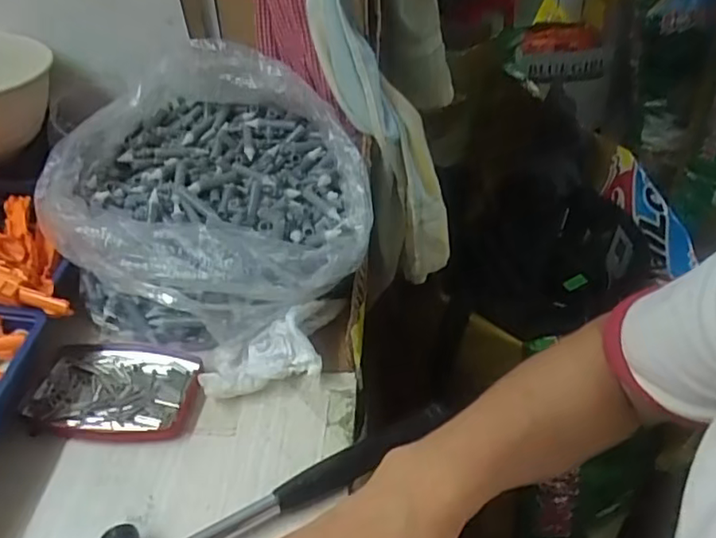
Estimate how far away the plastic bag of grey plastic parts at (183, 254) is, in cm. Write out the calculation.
Edges: (84, 297), (345, 131)
Real size ≈ 27.5 cm
Apparent size = sqrt((345 - 84)^2 + (297 - 131)^2) = 309 px
Focal length ≈ 610 px
Depth = focal length * real size / apparent size = 610 * 27.5 / 309 = 54.3 cm
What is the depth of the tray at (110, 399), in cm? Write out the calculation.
Edges: (31, 391), (195, 403)
Real size ≈ 12.5 cm
Apparent size = sqrt((195 - 31)^2 + (403 - 391)^2) = 164 px
Depth = focal length * real size / apparent size = 610 * 12.5 / 164 = 46.5 cm
